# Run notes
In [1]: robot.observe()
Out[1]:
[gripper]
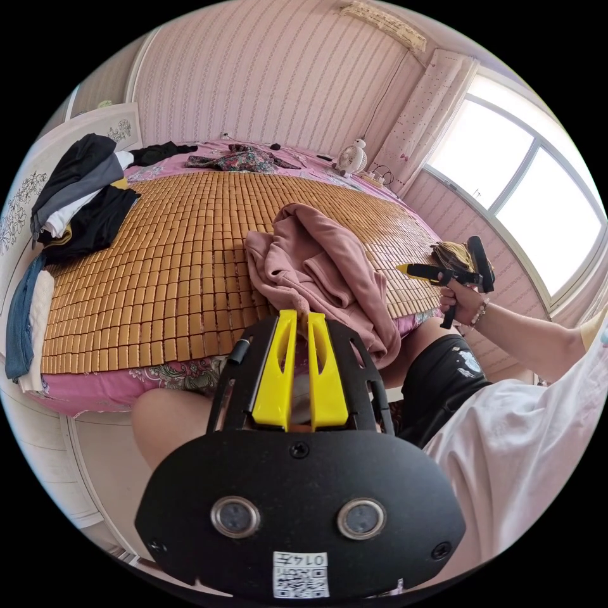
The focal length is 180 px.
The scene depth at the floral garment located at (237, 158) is 67.3 cm.
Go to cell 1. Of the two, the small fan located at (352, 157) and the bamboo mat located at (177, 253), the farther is the small fan.
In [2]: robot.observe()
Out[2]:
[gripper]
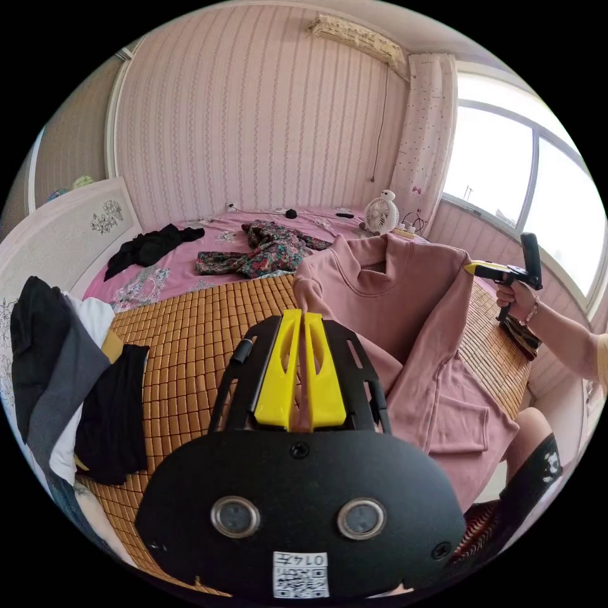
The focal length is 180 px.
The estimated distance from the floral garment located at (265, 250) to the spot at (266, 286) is 19.4 cm.
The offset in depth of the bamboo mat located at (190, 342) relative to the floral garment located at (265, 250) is -30.7 cm.
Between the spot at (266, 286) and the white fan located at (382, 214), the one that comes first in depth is the spot at (266, 286).
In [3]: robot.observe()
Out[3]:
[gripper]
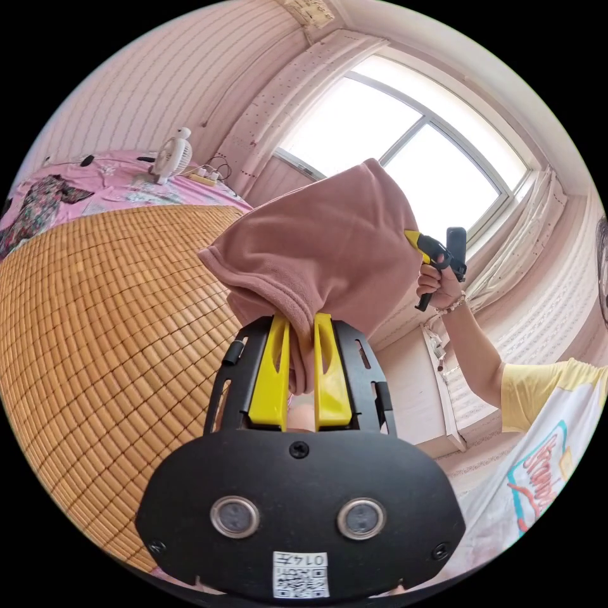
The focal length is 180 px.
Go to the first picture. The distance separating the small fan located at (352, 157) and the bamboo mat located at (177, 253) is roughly 140.7 cm.
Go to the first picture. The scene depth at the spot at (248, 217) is 49.5 cm.
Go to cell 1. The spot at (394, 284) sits 51.9 cm from the camera.
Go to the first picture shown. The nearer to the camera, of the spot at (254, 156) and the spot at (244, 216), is the spot at (244, 216).
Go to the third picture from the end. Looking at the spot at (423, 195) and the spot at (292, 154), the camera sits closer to the spot at (292, 154).
